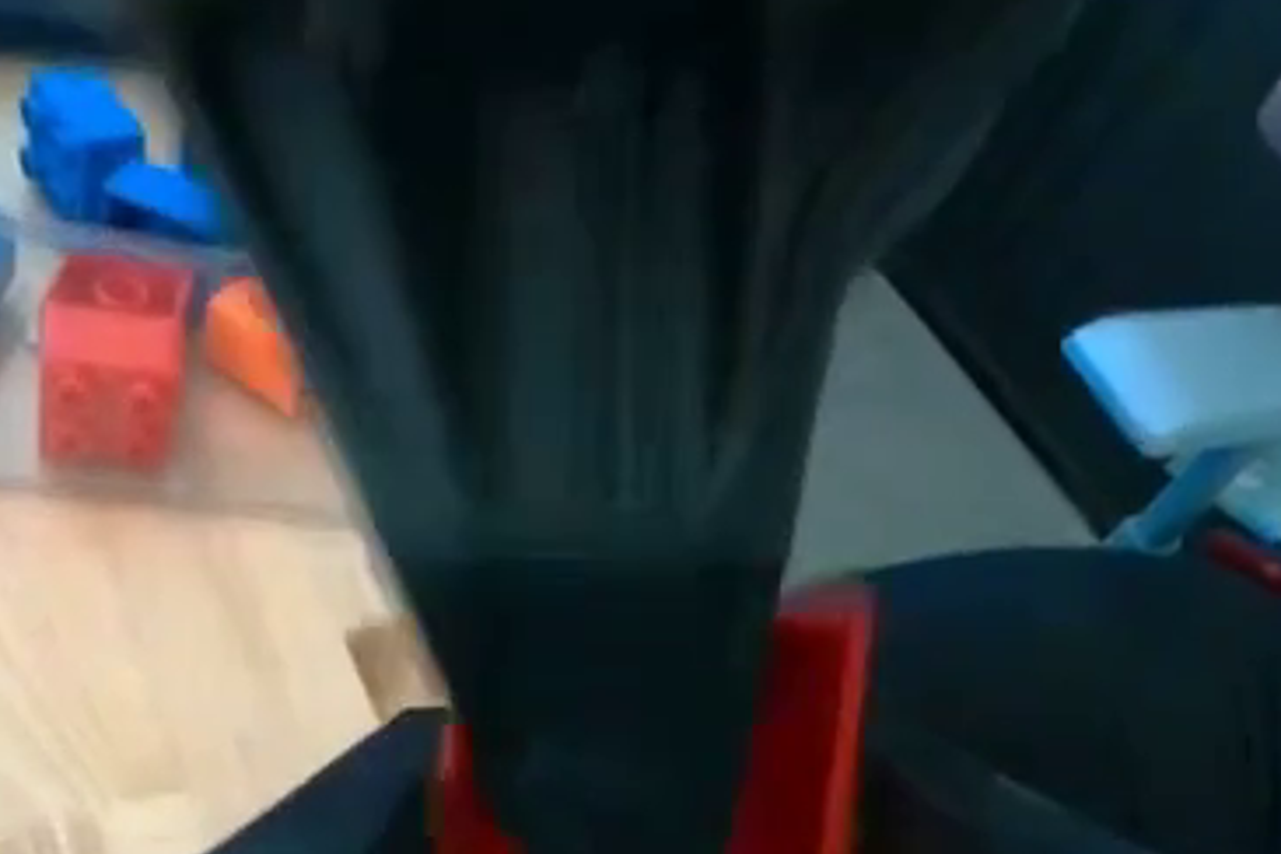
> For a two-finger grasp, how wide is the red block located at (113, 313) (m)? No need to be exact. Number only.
0.03
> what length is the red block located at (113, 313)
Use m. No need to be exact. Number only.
0.05
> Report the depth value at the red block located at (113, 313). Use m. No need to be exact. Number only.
0.28
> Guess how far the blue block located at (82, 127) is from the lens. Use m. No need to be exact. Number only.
0.31
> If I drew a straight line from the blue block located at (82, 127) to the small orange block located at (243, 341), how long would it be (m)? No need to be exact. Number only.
0.07
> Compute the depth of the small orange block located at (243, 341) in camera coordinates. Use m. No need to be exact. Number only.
0.31
